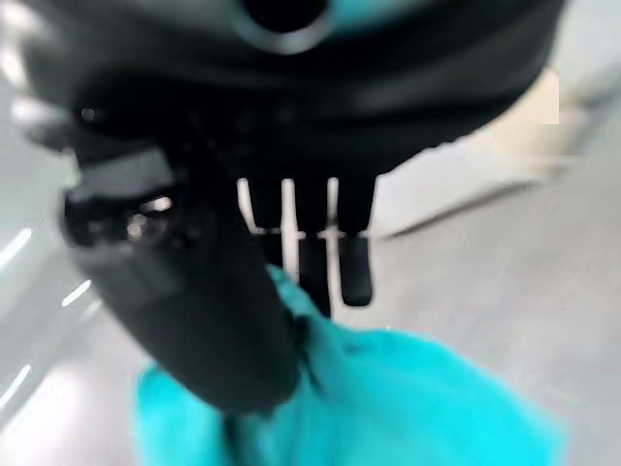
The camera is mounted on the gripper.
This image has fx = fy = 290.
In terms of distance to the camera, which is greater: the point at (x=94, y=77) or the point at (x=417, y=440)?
The point at (x=417, y=440).
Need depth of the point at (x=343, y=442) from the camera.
Approx. 0.089 meters.
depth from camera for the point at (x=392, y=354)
Approx. 0.105 meters.
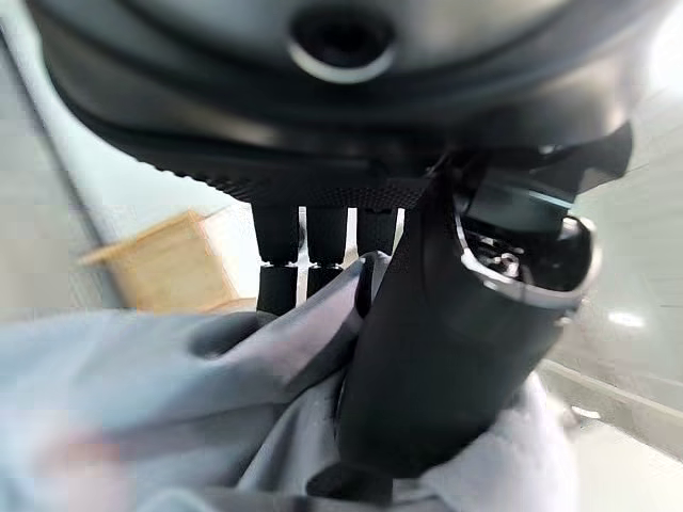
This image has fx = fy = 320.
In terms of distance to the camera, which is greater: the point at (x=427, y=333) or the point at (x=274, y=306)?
The point at (x=274, y=306).
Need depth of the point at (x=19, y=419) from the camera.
Approx. 0.083 meters.
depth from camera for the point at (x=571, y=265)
Approx. 0.061 meters.
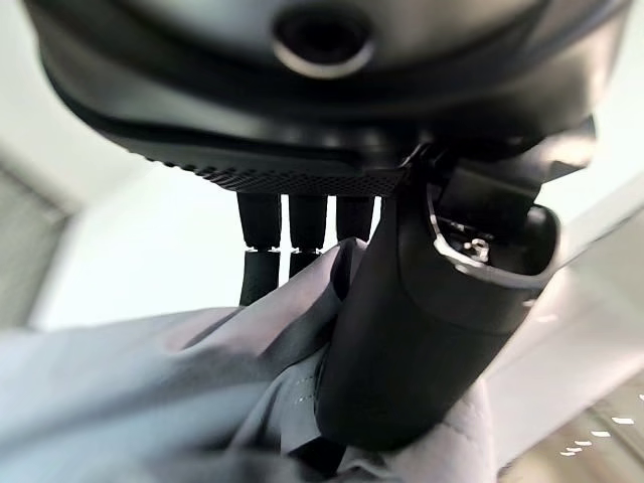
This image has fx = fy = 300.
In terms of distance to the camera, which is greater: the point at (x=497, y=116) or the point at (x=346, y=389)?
The point at (x=346, y=389).
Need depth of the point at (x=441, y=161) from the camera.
Approx. 0.061 meters.
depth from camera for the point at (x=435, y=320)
Approx. 0.061 meters.
